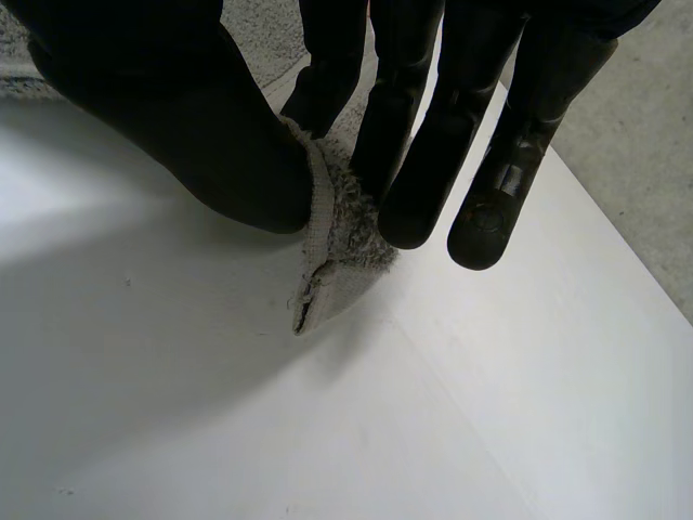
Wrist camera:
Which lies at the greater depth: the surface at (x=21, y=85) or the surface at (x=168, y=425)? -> The surface at (x=21, y=85).
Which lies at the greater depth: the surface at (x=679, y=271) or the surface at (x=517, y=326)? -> The surface at (x=679, y=271).
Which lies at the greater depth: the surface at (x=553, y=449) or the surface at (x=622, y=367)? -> The surface at (x=622, y=367).
